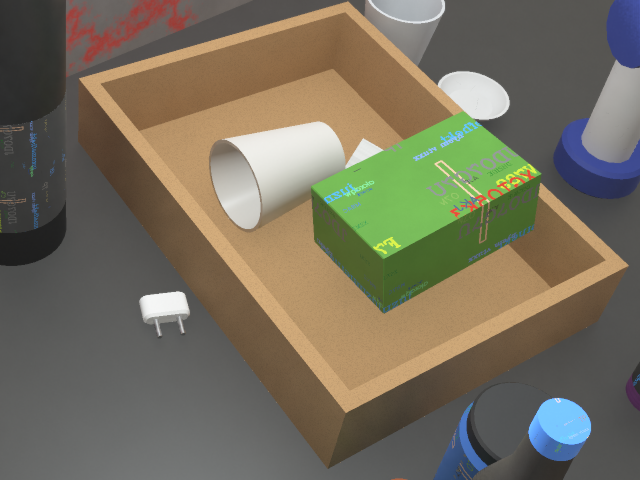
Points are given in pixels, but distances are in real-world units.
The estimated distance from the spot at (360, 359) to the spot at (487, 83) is 16 inches.
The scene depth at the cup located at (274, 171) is 36 inches.
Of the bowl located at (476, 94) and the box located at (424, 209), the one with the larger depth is the bowl.
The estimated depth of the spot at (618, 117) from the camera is 41 inches.
